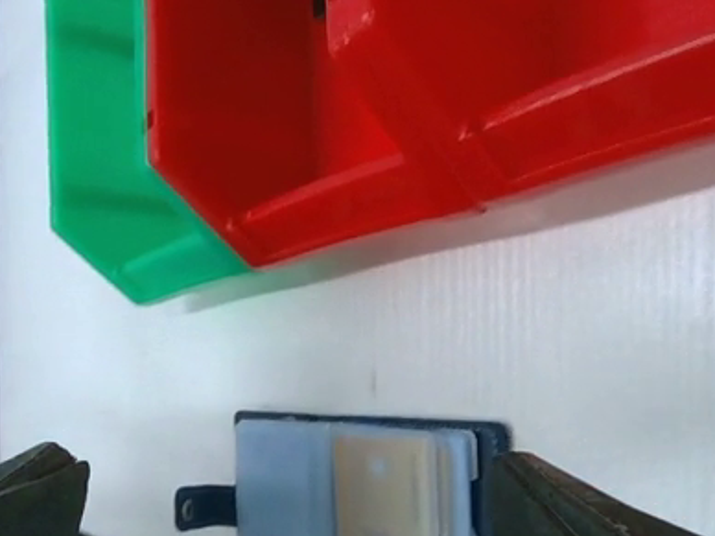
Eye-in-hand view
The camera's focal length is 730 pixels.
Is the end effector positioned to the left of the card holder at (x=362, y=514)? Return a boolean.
true
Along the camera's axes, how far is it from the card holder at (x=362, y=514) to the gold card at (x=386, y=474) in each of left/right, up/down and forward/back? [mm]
right by 8, then up by 17, then back by 10
